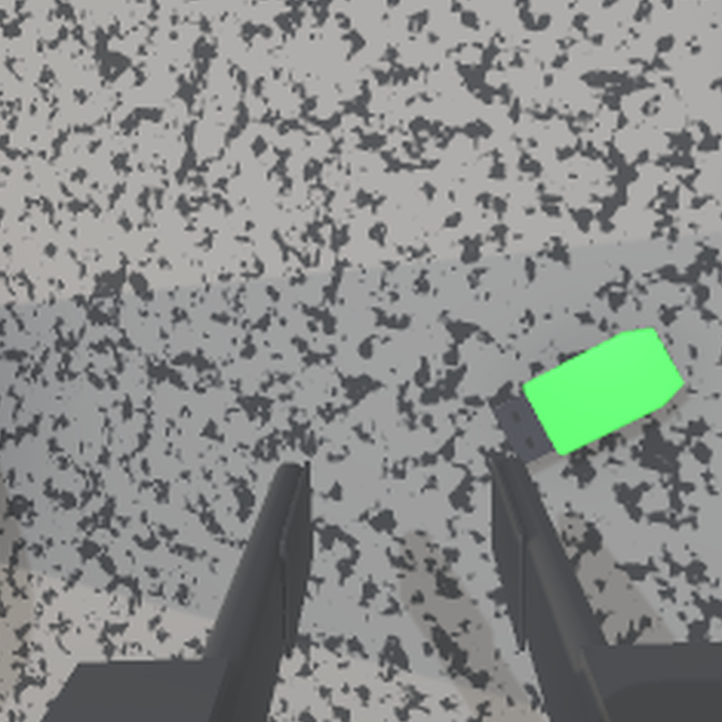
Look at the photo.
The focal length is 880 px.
Give me the range from the camera to the plug @ <591, 394>. Answer in a sentence.

I'd say 0.183m.

How much distance separates the camera from the spot at pixel <281, 247>? Tell me briefly.

Estimated at 0.214m.

Tell me how far into the scene the spot at pixel <152, 16> sits, measured from the camera. Answer in a sentence.

The spot at pixel <152, 16> sits about 0.221m away.

